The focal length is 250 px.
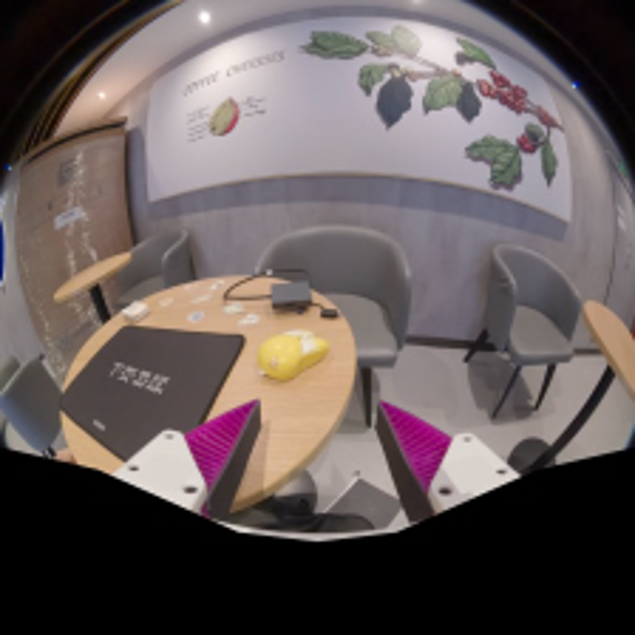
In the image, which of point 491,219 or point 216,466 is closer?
point 216,466

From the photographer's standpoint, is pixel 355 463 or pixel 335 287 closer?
pixel 355 463

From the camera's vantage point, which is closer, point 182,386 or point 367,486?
point 182,386

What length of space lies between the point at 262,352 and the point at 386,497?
3.009 ft

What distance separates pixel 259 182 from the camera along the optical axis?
1277mm

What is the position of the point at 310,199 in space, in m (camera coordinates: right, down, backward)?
(-0.042, -0.651, -1.278)

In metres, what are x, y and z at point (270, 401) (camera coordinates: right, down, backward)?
(-0.054, 0.097, -0.270)

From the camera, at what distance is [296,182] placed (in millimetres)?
1236

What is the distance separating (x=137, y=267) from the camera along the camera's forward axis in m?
1.546

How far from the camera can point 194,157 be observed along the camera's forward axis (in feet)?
3.978

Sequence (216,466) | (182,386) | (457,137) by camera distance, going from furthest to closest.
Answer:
1. (457,137)
2. (182,386)
3. (216,466)

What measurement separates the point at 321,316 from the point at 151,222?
1.972 meters

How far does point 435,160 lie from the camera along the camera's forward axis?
0.953 metres

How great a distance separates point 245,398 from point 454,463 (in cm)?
24.6

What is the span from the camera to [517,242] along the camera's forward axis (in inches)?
41.08

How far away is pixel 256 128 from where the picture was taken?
106.0 cm

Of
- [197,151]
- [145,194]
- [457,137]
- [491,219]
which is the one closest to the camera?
[457,137]

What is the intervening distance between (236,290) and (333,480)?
2.819 feet

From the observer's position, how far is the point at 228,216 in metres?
1.442

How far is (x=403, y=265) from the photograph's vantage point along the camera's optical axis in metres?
0.898

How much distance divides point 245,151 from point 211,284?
1068 millimetres

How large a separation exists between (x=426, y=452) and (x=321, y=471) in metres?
1.021

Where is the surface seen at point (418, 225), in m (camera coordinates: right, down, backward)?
(0.543, -0.495, -1.205)
